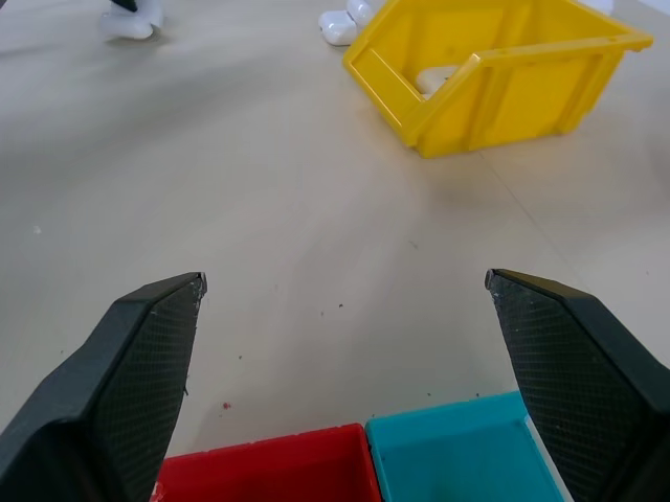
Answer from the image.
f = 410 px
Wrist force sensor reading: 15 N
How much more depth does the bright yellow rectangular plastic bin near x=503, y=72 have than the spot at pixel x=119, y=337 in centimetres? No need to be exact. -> 19
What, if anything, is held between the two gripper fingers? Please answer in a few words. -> Nothing is being held.
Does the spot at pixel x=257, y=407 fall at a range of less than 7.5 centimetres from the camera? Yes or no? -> No
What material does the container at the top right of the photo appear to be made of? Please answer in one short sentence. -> It appears to be made of plastic.
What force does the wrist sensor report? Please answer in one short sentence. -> The wrist sensor reports a force of 15 N.
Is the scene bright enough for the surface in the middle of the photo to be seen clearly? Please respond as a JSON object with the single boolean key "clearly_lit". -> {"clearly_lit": true}
